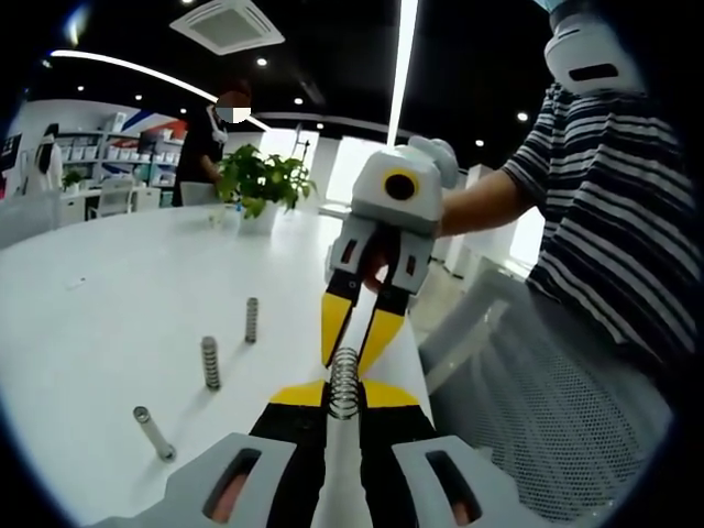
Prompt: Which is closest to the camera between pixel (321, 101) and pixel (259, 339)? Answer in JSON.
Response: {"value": "pixel (259, 339)"}

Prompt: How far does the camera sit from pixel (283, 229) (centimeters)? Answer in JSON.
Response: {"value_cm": 98.7}

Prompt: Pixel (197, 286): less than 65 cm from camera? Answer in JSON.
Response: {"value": true}

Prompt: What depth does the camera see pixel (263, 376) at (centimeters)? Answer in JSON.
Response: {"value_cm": 21.1}

